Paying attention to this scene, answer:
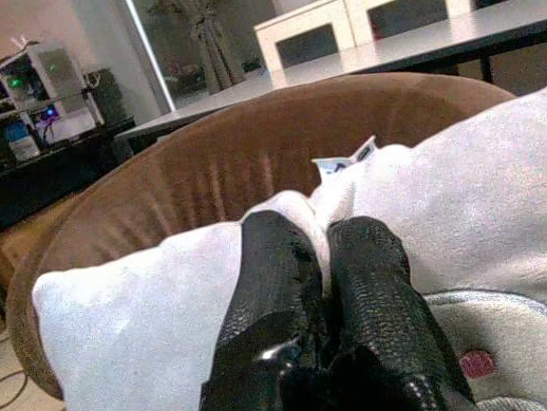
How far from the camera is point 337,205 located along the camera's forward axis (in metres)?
0.123

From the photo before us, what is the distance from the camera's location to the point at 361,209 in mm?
123

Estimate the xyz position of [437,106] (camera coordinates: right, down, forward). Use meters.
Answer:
(0.202, -0.122, 0.520)

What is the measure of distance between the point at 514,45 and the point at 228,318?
737 mm

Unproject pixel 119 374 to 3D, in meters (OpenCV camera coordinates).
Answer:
(-0.042, 0.046, 0.119)

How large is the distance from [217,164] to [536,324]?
68.6 centimetres

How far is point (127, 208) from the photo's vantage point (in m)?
0.759

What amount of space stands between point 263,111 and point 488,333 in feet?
2.225

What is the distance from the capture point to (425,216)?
4.35 inches

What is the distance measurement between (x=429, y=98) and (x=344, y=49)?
36.27 inches

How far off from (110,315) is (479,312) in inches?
4.31

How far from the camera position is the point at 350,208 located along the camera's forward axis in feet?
0.406

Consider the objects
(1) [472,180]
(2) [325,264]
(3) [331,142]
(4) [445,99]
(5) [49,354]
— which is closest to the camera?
(2) [325,264]

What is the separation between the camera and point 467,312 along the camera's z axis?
0.099m

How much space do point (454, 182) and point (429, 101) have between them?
0.471 m

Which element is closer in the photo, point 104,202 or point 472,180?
point 472,180

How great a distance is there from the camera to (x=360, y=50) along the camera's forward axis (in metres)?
1.128

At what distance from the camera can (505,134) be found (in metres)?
0.112

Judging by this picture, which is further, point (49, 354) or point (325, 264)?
point (49, 354)

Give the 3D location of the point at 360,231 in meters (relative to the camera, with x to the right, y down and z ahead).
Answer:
(0.018, 0.006, 0.091)

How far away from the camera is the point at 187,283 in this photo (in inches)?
4.98

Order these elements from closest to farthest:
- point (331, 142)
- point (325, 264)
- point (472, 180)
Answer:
point (325, 264)
point (472, 180)
point (331, 142)

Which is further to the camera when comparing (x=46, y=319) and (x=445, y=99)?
(x=445, y=99)
